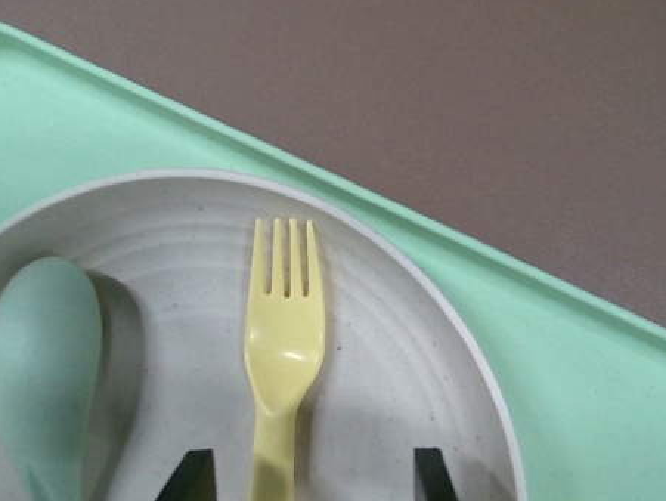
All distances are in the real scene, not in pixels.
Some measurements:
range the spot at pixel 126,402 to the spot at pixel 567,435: 14.1 cm
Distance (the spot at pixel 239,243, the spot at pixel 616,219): 12.1 cm
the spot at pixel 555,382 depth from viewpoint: 17.4 cm
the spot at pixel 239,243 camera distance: 18.5 cm
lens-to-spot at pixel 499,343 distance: 17.8 cm
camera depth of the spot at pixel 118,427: 18.7 cm
